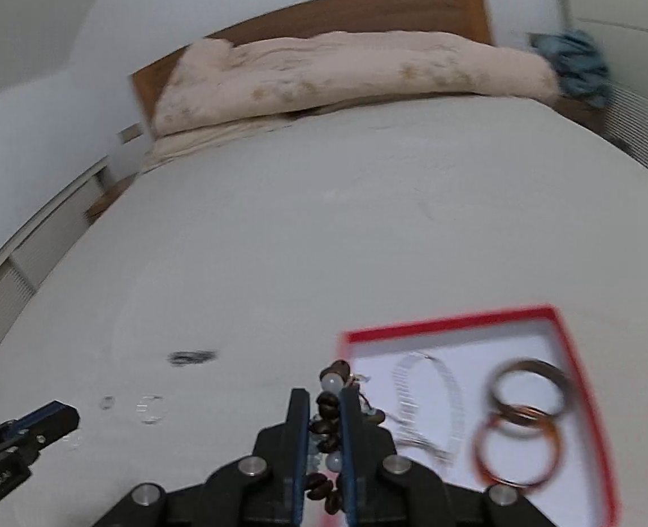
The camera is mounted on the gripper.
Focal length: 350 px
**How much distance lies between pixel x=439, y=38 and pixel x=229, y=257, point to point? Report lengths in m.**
Approx. 1.244 meters

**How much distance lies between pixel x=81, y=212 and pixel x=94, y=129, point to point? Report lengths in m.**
Approx. 0.564 meters

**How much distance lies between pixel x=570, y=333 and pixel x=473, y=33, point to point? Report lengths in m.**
Approx. 1.616 meters

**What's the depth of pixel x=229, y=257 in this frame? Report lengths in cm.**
Approx. 56.2 centimeters

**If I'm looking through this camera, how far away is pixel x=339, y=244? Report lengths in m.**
Approx. 0.505 meters

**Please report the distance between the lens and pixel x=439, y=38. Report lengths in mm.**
Approx. 1139 millimeters

